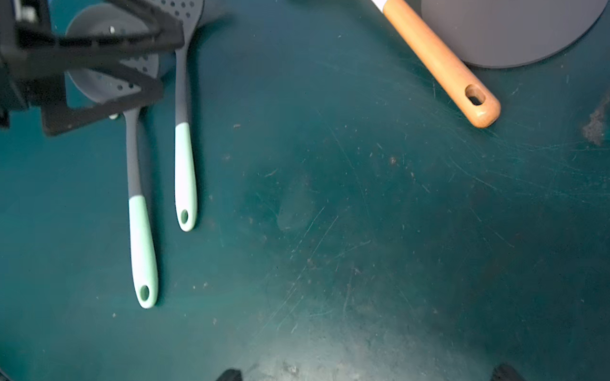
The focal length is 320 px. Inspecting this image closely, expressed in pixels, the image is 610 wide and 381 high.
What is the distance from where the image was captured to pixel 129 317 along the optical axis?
0.322 m

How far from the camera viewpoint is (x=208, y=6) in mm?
423

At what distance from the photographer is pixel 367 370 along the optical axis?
0.683 feet

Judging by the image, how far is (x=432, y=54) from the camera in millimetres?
232

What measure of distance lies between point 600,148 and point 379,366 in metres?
0.199

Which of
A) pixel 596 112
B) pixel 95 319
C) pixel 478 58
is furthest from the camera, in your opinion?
pixel 95 319

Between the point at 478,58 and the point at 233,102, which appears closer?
the point at 478,58

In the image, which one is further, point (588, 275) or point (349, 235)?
point (349, 235)

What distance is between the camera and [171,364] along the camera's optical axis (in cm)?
28.4

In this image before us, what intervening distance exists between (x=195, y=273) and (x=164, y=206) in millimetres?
82

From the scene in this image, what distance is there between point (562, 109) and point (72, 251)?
1.571 feet

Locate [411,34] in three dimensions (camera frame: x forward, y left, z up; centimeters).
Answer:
(24.4, -8.5, 11.3)

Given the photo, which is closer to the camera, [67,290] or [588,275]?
[588,275]

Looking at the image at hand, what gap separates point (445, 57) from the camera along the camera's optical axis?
8.96 inches

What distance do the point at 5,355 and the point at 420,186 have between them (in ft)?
1.487

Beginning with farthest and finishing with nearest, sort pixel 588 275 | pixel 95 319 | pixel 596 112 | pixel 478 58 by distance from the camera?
1. pixel 95 319
2. pixel 478 58
3. pixel 596 112
4. pixel 588 275

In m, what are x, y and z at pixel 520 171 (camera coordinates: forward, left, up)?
(0.201, -0.150, 0.012)

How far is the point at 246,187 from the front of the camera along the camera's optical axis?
0.307 metres

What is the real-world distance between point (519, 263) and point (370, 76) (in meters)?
0.186

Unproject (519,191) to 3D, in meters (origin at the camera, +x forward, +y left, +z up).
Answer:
(0.197, -0.146, 0.000)

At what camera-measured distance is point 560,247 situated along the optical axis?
0.176 m

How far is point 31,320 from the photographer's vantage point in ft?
1.254

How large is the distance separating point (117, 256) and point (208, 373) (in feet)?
0.524
